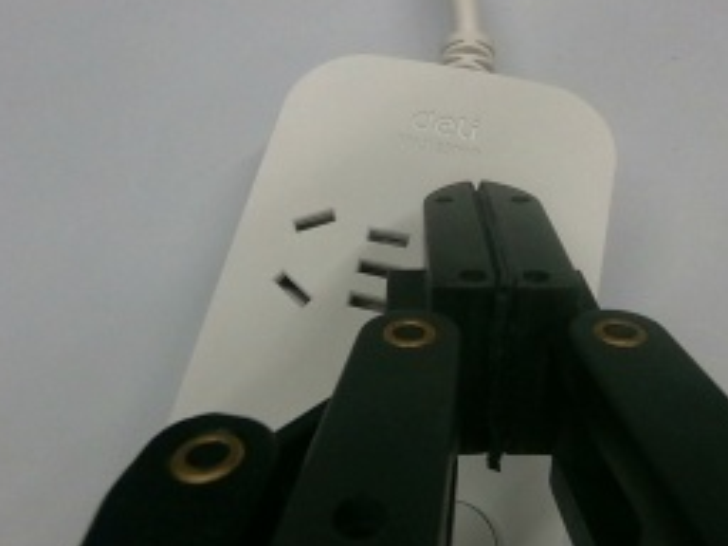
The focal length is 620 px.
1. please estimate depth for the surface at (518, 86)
123 mm from the camera.
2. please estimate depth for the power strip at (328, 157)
124 mm from the camera.
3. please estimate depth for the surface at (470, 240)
90 mm from the camera.
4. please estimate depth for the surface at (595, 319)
76 mm from the camera.
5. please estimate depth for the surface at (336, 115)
127 mm from the camera.
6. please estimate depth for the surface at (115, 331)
152 mm from the camera.
